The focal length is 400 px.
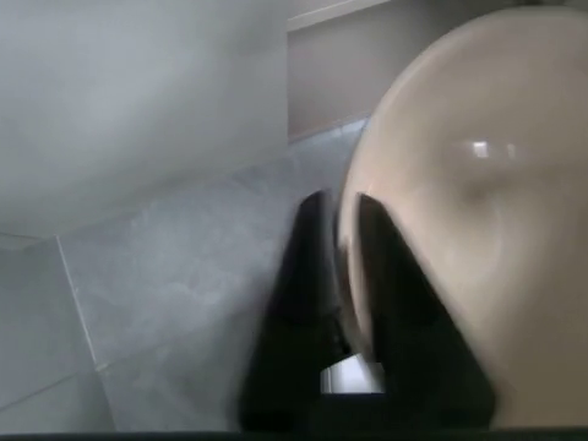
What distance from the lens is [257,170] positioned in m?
0.76

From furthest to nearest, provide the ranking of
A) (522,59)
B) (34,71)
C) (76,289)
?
(76,289), (34,71), (522,59)

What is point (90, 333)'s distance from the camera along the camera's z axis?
0.70m

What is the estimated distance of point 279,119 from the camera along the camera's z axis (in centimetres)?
51.6

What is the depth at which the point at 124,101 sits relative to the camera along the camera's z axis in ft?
1.12

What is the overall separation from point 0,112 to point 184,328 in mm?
507

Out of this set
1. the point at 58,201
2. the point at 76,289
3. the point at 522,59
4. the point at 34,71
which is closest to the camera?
the point at 522,59

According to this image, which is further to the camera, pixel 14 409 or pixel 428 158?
pixel 14 409

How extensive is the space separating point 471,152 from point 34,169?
40.4cm

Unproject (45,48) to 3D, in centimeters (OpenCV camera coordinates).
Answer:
(-15.2, -10.6, 25.1)

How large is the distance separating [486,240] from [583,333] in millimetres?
49

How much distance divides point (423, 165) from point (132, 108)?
0.948 ft

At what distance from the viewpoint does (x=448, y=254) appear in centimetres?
16.2

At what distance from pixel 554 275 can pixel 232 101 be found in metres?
0.34

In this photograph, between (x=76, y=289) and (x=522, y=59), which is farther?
(x=76, y=289)

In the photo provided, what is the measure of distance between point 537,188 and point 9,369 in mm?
645

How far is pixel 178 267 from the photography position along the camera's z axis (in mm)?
728

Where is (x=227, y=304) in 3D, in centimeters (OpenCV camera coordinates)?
(-12.0, 15.3, 73.0)

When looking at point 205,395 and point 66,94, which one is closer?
point 66,94

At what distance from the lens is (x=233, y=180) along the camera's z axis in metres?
0.75

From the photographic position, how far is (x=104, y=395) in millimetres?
709

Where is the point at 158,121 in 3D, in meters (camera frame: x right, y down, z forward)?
(-0.132, -0.097, 0.399)

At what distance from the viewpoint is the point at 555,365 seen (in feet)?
0.47
